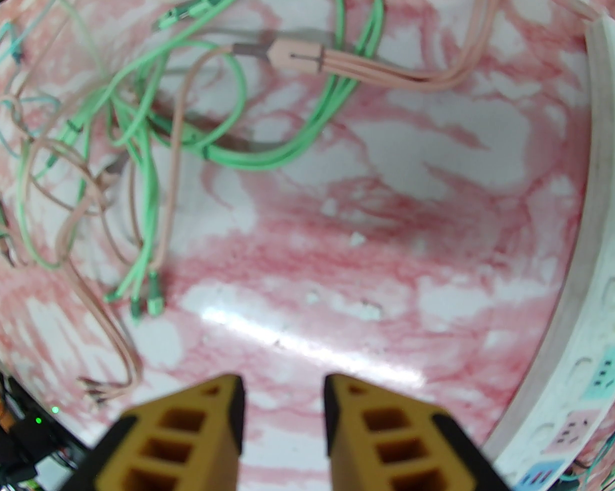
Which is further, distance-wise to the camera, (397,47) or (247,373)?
(247,373)

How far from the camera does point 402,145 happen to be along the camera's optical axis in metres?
0.142

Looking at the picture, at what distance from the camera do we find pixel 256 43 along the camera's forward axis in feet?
0.480

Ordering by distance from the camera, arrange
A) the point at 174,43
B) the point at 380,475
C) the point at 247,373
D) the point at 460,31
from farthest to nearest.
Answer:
1. the point at 247,373
2. the point at 174,43
3. the point at 460,31
4. the point at 380,475

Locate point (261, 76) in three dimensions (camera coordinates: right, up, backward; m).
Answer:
(-0.022, 0.084, -0.149)

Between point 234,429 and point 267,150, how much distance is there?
0.124 meters

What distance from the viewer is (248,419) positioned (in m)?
0.190

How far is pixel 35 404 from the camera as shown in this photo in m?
0.274

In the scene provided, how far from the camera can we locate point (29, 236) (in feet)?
0.701

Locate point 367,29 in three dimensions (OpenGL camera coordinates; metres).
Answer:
(0.031, 0.103, -0.133)

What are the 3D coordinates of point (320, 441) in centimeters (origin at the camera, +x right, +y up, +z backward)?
(1.1, -12.3, -18.1)

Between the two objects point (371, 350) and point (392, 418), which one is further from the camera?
point (371, 350)

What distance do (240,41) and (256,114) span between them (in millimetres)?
44

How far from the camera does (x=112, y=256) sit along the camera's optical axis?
19.1cm

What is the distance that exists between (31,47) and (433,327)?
0.404m

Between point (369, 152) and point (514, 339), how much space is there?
0.407 feet

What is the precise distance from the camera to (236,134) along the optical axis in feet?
0.518

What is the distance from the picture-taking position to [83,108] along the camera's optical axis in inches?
6.78

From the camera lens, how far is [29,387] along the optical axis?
0.913ft

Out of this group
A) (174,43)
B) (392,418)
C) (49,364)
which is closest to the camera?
(392,418)

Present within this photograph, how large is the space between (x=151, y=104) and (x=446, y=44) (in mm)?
164

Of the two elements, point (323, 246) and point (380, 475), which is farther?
point (323, 246)

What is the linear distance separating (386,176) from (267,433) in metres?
0.170
